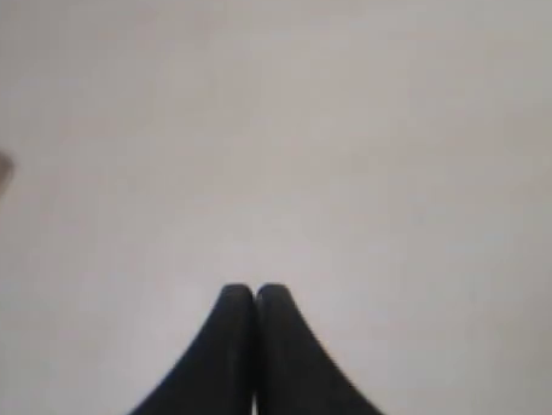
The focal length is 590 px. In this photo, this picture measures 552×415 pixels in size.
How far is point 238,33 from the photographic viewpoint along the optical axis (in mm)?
348

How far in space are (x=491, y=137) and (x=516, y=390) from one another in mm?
107

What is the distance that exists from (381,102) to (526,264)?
0.334 ft

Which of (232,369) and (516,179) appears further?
(516,179)

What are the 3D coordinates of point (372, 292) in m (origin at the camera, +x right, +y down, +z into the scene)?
(0.043, 0.038, 0.272)

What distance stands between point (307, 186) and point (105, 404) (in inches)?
5.85

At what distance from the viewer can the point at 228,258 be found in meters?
0.303

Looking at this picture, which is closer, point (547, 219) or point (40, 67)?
point (547, 219)

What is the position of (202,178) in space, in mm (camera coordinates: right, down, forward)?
(-41, -16, 325)

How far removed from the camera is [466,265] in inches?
10.28

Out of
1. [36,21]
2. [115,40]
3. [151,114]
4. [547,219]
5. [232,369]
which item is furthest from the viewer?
[36,21]

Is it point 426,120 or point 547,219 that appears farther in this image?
point 426,120

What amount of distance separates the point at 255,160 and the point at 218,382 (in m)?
0.239

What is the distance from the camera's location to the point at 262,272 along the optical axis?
294mm

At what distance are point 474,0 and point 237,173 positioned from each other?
0.148m

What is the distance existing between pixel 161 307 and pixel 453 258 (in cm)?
14.6

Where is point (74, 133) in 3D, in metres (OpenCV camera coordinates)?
(-0.128, -0.047, 0.371)

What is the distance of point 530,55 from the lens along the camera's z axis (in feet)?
0.915

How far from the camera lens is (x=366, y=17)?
12.54 inches

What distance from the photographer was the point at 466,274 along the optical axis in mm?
260

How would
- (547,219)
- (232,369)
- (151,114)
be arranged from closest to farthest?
(232,369) < (547,219) < (151,114)

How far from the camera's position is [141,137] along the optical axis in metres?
0.350

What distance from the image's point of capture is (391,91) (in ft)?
0.980
